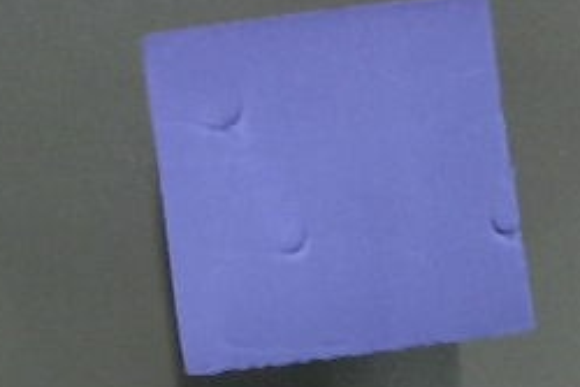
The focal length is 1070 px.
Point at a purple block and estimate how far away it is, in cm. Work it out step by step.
Position in the image: (339, 200)
Endpoints: (165, 204), (510, 161)
Span in pixels = sqrt((510 - 165)^2 + (204 - 161)^2) = 348 px
Actual span: about 6.0 cm
Depth = focal length * actual span / span in pixels = 1070 * 6.0 / 348 = 18.4 cm
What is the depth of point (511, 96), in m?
0.245
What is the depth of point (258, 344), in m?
0.186
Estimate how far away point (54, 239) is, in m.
0.247
